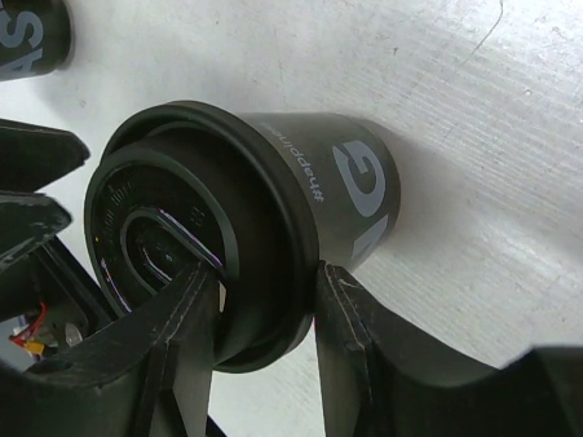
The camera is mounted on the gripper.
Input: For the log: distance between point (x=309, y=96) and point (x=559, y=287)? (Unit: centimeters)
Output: 13.0 cm or so.
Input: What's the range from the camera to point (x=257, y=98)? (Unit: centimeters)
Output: Somewhere near 25.8 cm.
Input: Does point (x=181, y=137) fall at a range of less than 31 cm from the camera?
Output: Yes.
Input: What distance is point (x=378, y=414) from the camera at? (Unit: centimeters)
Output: 6.8 cm.
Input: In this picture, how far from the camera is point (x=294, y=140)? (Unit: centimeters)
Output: 15.2 cm from the camera.
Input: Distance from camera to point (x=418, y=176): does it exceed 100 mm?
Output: Yes.
